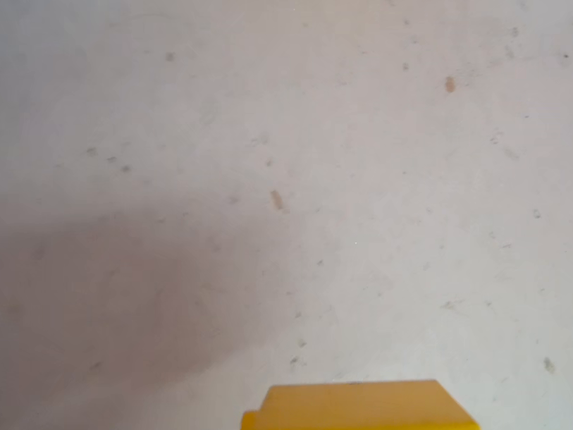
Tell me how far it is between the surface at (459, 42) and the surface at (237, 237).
about 15.4cm

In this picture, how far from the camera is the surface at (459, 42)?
about 23.6cm

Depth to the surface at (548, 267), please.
about 22.8cm

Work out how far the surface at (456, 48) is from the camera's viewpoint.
about 23.5cm

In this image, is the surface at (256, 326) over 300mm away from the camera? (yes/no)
no

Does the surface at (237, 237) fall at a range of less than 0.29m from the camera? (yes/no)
yes

